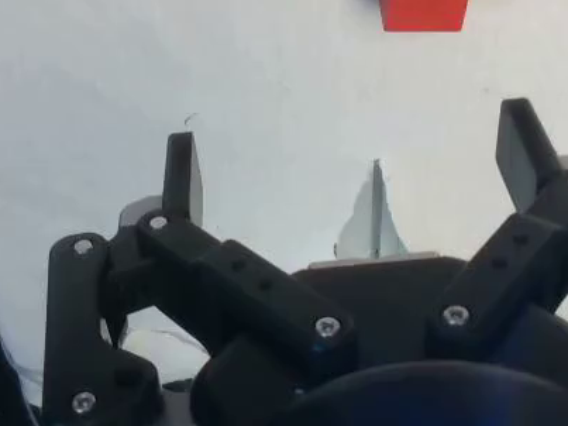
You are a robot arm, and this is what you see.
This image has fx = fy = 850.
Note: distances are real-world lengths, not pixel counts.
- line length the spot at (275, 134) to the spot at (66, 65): 167 mm
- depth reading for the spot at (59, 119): 667 mm
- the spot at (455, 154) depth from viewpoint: 699 mm
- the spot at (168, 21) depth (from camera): 606 mm
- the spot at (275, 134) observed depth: 681 mm
